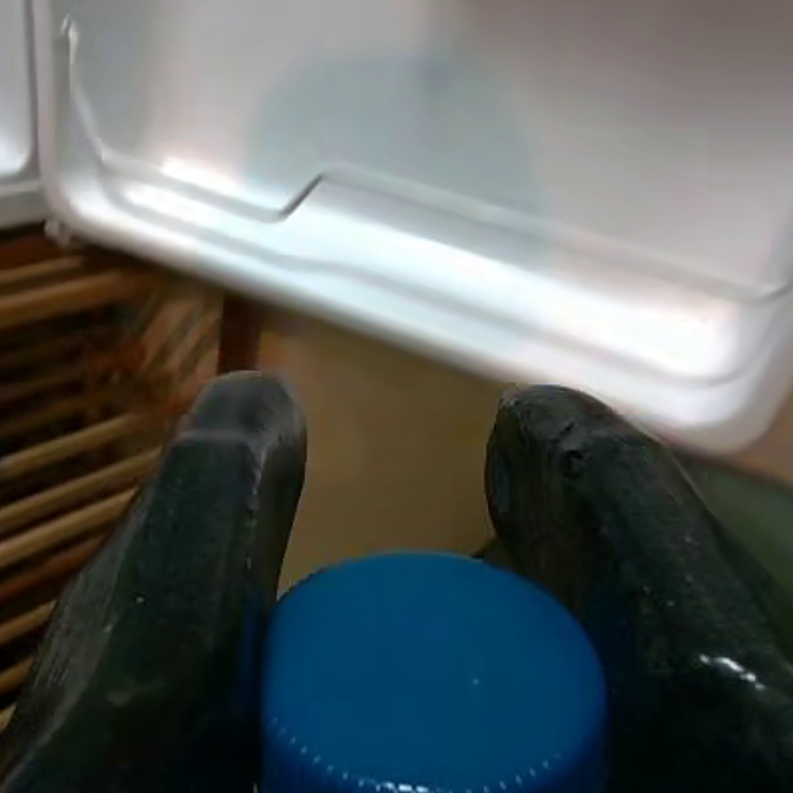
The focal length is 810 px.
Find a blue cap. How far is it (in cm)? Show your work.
Pixel: (429, 682)
Edges: (264, 690), (604, 690)
Apparent span = 604 - 264 = 340 px
Actual span ≈ 2.7 cm
Distance = focal length · actual span / apparent span = 810 · 2.7 / 340 = 6.4 cm
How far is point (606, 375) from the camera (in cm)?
25.8
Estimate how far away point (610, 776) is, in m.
0.065
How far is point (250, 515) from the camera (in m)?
0.068
